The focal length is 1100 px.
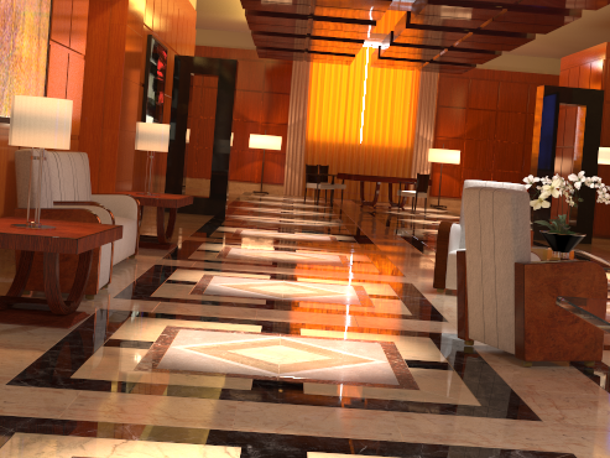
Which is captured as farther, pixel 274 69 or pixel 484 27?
pixel 274 69

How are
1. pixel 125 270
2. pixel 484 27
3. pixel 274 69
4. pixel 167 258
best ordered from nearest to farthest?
pixel 125 270 → pixel 167 258 → pixel 484 27 → pixel 274 69

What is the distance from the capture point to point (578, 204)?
57.6 feet

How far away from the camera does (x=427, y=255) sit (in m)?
12.9

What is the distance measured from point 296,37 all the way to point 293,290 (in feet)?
41.8

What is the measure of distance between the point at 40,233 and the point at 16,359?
0.93 metres

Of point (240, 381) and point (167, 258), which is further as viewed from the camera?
point (167, 258)

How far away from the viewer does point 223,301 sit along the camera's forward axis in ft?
25.4

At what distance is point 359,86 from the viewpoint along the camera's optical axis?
2880cm

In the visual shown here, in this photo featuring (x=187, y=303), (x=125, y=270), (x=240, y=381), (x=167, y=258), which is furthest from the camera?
(x=167, y=258)

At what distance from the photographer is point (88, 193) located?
31.8 feet

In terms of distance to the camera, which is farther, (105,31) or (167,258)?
(105,31)

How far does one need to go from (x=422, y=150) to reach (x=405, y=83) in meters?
1.83

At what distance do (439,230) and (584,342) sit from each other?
124 inches

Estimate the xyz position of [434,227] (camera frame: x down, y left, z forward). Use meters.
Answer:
(-0.04, -2.27, 19.12)

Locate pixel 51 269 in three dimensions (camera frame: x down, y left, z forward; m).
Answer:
(0.21, 1.37, 5.97)

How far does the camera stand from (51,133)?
20.0 ft

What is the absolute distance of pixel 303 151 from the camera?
28.8 metres

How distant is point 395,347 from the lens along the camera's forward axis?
6.35 meters

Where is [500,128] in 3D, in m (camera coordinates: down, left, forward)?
(-2.69, -5.21, 28.99)

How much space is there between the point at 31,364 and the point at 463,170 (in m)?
24.6

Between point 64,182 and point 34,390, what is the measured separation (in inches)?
171

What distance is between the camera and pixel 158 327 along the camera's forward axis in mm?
6435
